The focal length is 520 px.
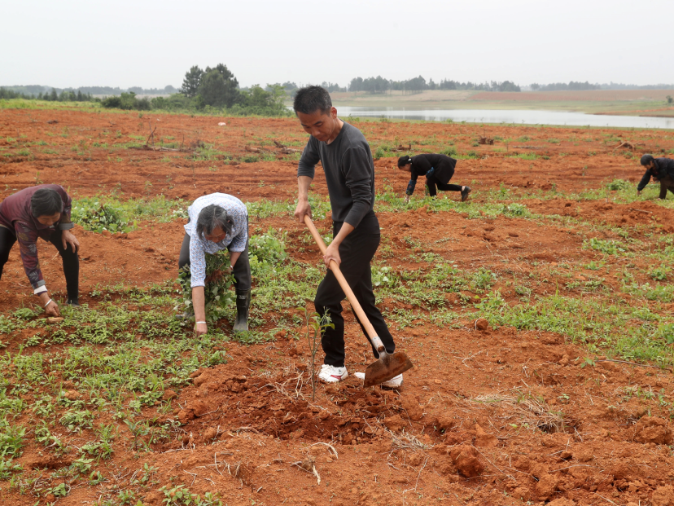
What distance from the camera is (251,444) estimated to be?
9.52 feet

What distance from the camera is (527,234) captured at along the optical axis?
7.66 metres

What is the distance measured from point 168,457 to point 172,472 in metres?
0.16

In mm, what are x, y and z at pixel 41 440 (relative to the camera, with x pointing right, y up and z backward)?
(-1678, -1062, -2885)

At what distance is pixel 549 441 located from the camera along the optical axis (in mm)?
3000

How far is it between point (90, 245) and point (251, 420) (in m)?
4.11

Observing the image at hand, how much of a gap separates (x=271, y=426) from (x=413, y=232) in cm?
490

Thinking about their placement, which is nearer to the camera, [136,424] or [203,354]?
[136,424]

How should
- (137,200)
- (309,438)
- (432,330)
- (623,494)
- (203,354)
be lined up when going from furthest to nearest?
(137,200)
(432,330)
(203,354)
(309,438)
(623,494)

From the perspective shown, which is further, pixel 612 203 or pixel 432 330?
pixel 612 203

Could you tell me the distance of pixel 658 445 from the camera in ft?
9.72

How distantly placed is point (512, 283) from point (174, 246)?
415 centimetres

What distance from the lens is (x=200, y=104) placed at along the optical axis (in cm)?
3479

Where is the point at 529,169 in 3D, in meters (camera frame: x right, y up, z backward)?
(5.11, 2.21, -13.82)

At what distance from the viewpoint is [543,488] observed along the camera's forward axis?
2.63m

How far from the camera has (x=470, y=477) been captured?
278 cm

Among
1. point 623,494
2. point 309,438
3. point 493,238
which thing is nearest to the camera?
point 623,494

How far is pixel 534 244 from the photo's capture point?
7305mm

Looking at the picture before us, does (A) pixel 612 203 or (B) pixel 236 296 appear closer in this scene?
(B) pixel 236 296

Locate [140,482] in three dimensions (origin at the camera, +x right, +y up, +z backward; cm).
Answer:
(-100, -117, -260)

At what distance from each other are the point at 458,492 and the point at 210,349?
2.21 meters

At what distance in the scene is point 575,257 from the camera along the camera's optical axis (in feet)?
22.4

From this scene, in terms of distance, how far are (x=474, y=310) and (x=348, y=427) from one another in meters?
2.46
